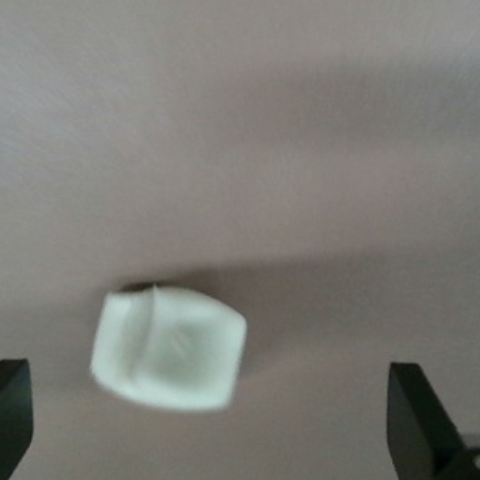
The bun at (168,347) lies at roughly 23.9 cm from the camera.
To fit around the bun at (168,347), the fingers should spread 5.7 cm.
